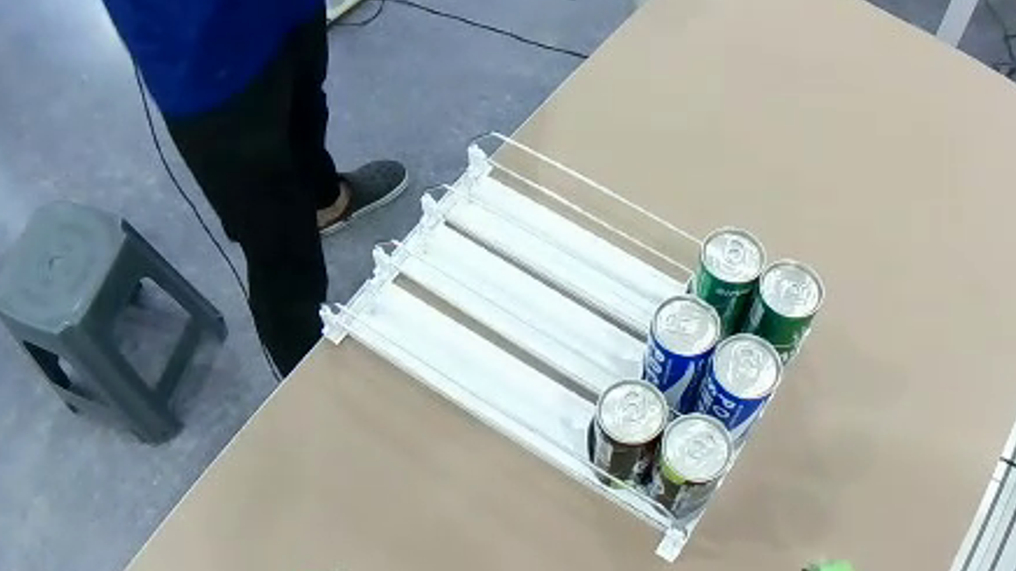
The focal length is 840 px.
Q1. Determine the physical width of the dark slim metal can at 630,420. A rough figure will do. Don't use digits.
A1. Five centimetres.

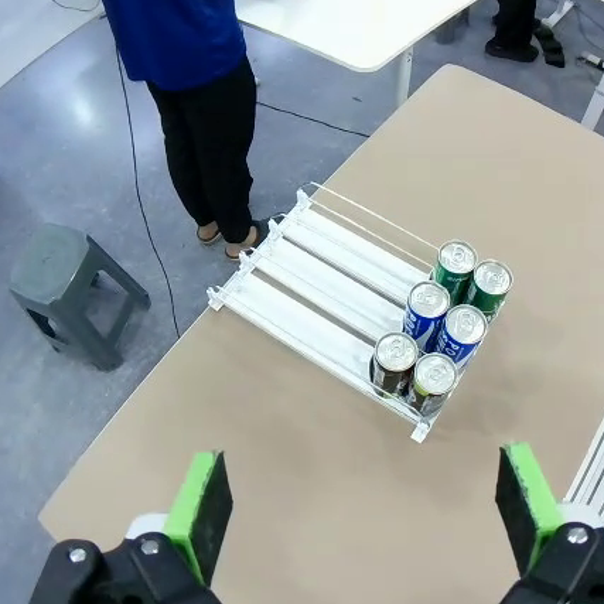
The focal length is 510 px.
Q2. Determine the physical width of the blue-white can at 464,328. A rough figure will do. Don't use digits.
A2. Five centimetres.

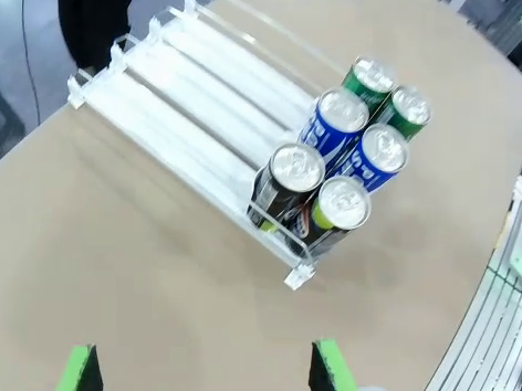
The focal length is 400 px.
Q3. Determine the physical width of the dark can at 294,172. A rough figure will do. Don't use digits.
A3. Five centimetres.

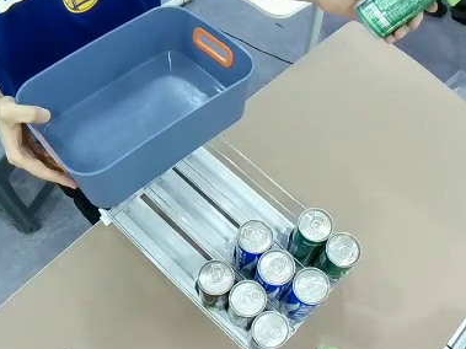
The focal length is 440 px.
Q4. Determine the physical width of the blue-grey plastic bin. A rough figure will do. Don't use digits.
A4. Twenty-nine centimetres.

